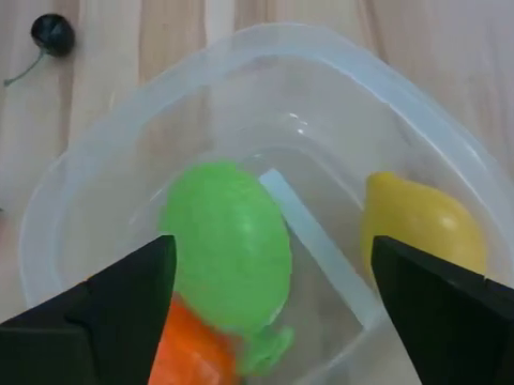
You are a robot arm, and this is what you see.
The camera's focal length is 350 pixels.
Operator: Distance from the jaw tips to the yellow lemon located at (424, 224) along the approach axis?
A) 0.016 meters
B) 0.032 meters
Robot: A) 0.016 meters
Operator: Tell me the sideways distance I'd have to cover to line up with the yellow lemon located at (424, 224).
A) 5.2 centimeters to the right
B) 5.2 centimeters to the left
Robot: A) 5.2 centimeters to the right
